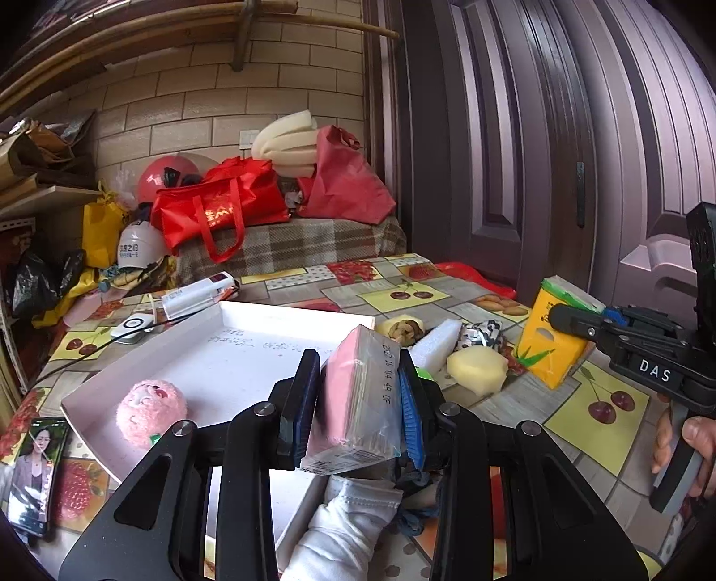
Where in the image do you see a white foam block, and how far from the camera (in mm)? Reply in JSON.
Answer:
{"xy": [436, 342], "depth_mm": 266}

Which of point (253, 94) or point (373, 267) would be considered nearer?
point (373, 267)

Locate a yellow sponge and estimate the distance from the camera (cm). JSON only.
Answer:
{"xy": [477, 369], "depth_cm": 24.9}

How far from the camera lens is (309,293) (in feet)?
1.839

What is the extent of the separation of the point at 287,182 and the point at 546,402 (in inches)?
38.06

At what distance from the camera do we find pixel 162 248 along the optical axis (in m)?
0.736

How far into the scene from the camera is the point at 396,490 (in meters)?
0.134

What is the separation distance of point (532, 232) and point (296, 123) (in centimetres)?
79.5

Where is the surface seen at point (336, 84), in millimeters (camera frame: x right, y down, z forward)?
(-79, -964, 1005)

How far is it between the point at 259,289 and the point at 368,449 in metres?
0.539

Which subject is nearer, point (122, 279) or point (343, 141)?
point (122, 279)

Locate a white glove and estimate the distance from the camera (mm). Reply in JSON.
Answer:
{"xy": [345, 528], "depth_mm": 105}

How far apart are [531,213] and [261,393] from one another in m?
0.794

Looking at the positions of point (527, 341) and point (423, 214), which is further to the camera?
point (423, 214)

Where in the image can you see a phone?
(34, 474)

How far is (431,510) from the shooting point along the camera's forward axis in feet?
0.422

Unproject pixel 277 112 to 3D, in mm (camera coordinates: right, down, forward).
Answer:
(-324, -761, 952)

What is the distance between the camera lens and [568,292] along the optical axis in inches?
5.96

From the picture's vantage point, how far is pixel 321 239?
0.824m

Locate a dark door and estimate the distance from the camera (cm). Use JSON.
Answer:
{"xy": [515, 157], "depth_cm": 66.1}

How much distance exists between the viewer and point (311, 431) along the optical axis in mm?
92

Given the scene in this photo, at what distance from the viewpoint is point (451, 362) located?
10.89 inches

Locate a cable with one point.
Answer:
[144,329]
